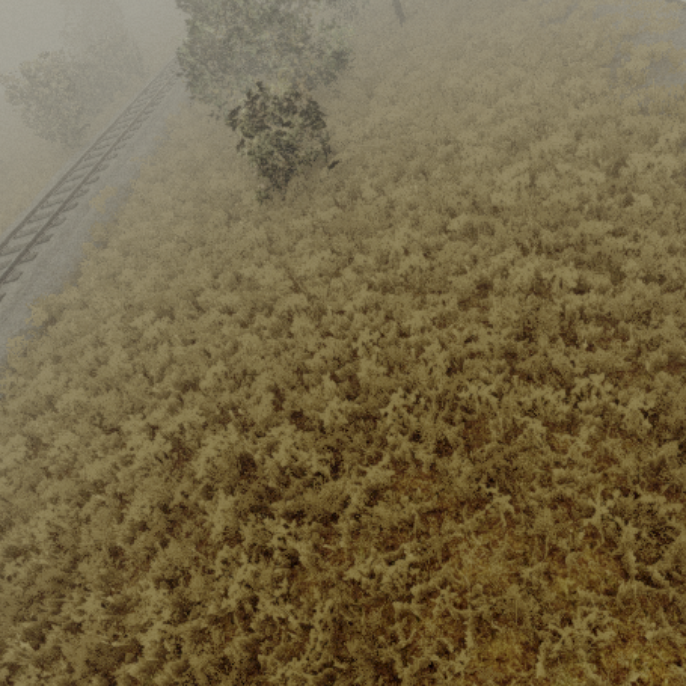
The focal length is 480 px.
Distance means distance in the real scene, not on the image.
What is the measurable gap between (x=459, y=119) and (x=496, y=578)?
12.3 meters

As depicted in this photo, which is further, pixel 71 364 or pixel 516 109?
pixel 516 109

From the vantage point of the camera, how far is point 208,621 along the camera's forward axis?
664 centimetres

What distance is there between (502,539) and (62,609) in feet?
20.2

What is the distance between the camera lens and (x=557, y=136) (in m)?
10.6

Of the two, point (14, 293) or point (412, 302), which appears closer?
point (412, 302)

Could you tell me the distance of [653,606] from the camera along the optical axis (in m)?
4.96

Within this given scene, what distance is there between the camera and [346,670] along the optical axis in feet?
18.5

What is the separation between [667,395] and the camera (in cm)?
636

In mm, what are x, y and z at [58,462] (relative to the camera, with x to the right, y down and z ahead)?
(-5299, 2219, 9667)

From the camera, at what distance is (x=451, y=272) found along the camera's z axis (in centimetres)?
913

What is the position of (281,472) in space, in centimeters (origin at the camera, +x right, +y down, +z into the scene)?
(-92, 200, 766)

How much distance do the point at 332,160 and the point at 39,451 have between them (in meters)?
10.0

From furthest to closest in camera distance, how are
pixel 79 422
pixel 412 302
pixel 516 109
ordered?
pixel 516 109 → pixel 79 422 → pixel 412 302

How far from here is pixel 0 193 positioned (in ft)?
79.6

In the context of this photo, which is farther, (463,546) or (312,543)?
(312,543)

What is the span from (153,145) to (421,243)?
53.3 feet

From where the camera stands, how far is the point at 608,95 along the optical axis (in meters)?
11.4

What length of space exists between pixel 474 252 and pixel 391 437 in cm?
437

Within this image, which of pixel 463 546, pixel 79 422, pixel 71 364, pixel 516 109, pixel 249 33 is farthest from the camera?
pixel 249 33

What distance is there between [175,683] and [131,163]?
19.3 meters

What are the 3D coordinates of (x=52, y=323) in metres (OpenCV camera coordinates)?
(-7.72, -0.56, 13.67)
